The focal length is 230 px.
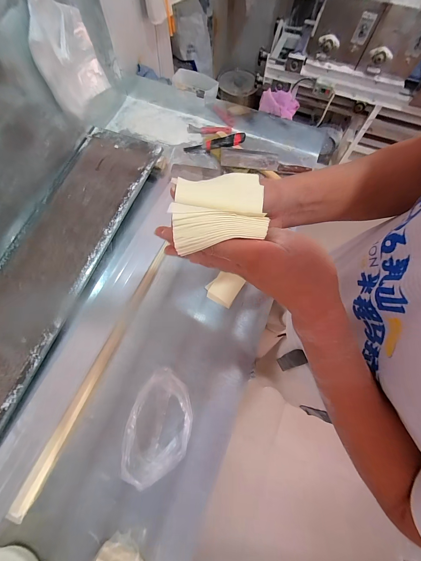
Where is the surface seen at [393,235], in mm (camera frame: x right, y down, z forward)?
(191, -48, 239)

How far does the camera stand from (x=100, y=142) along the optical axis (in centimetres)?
82.3

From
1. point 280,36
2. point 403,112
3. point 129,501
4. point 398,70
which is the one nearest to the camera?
point 129,501

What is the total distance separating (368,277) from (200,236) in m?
0.206

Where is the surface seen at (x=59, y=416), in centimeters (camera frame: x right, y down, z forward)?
(-37.8, 34.1, 57.3)

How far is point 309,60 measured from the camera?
4.321ft

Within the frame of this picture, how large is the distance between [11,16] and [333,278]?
2.940ft

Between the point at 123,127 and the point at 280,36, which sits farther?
the point at 280,36

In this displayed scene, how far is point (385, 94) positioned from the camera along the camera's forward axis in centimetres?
129.5

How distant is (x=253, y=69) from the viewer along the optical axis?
2092 mm

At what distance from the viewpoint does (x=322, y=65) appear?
4.291ft

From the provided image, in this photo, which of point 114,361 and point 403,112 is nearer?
point 114,361

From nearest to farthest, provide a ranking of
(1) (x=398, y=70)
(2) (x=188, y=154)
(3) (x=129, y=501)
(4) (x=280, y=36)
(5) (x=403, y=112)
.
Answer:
(3) (x=129, y=501), (2) (x=188, y=154), (1) (x=398, y=70), (5) (x=403, y=112), (4) (x=280, y=36)

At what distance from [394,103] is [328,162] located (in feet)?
2.069

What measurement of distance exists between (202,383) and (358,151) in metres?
2.020

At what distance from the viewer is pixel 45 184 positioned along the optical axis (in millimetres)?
790

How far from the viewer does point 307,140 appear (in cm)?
91.2

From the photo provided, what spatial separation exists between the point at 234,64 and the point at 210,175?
1.982 m

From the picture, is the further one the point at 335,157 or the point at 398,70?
the point at 335,157

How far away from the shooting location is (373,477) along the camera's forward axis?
0.816 feet

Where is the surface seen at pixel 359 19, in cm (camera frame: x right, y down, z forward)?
(73.0, -127.9, 111.9)

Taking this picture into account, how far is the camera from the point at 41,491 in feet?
1.723

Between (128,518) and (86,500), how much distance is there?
4.22 inches
